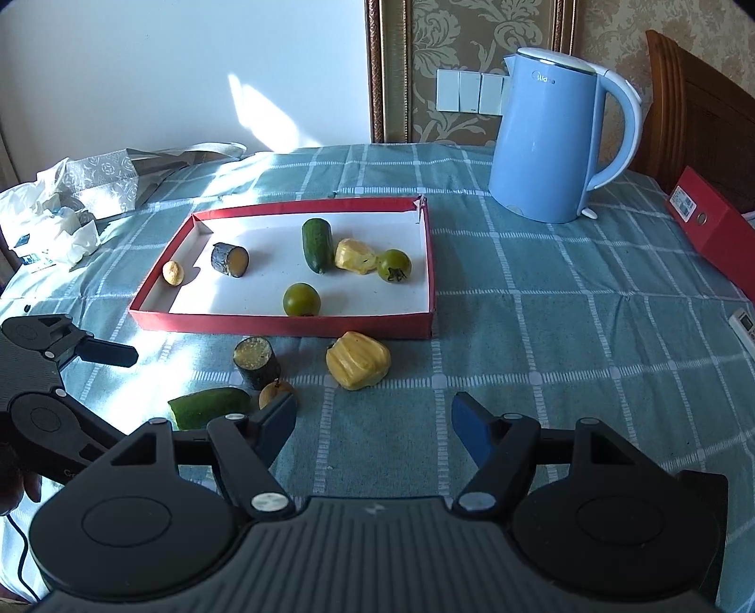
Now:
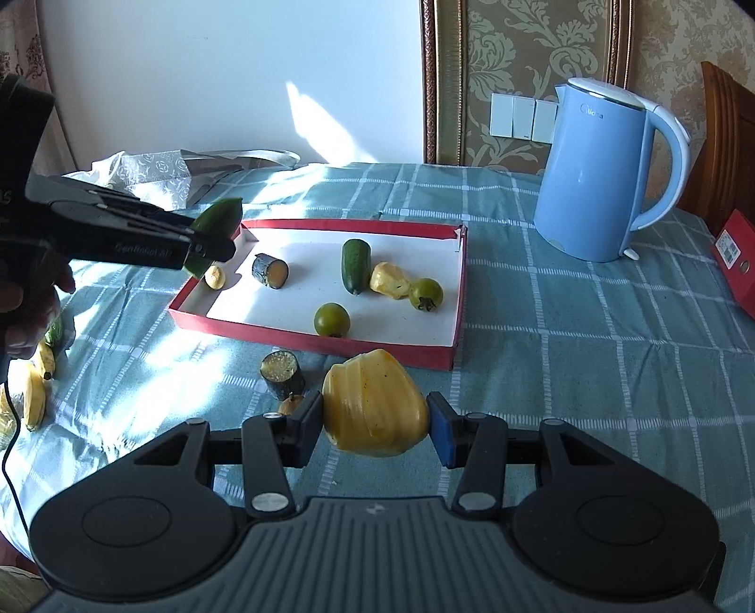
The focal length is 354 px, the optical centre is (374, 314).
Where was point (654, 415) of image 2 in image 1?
[635, 361]
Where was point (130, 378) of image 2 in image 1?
[97, 389]
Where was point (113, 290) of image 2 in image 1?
[68, 301]
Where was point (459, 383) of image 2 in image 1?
[439, 349]
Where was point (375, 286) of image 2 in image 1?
[341, 263]
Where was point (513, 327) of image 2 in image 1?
[484, 290]
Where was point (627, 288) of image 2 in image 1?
[589, 246]
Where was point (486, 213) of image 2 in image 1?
[441, 185]
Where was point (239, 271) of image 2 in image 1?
[197, 265]
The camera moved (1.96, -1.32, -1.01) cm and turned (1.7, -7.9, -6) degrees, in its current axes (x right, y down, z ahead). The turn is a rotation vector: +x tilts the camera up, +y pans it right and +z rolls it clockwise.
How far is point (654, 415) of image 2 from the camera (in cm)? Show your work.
Same point in image 1: (635, 361)
Lens distortion: too large to triangulate
Depth by eye: about 25.4 cm
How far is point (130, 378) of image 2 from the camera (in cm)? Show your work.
Same point in image 1: (97, 389)
Lens distortion: too large to triangulate
Depth by eye: about 32.6 cm
